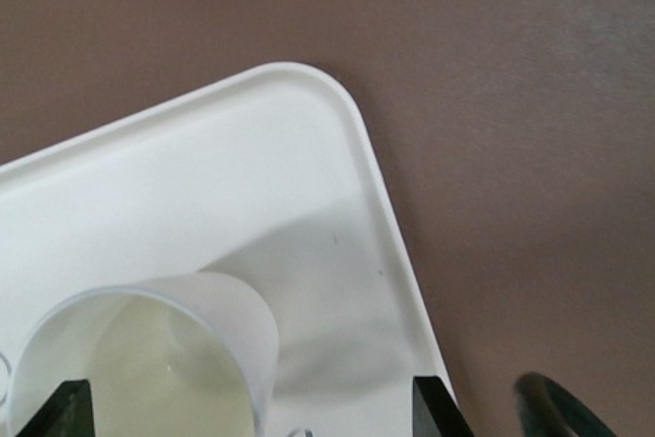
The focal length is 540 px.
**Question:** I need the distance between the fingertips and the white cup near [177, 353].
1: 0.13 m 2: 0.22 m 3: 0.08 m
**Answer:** 3

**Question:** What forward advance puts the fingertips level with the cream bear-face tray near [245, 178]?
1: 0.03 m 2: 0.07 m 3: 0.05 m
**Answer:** 2

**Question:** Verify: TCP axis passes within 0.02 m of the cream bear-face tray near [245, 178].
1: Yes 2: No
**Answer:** 2

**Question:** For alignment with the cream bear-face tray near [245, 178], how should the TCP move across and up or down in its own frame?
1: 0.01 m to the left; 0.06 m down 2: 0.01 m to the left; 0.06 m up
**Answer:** 2

